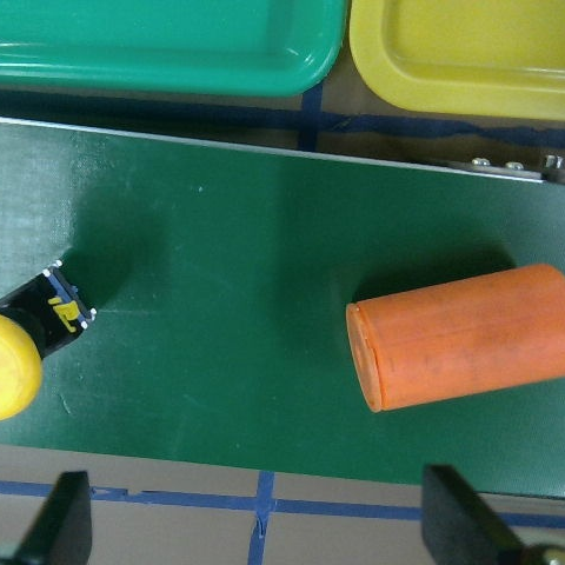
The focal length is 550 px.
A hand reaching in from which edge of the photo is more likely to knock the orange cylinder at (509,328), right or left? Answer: right
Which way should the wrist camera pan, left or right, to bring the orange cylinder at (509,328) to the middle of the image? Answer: right
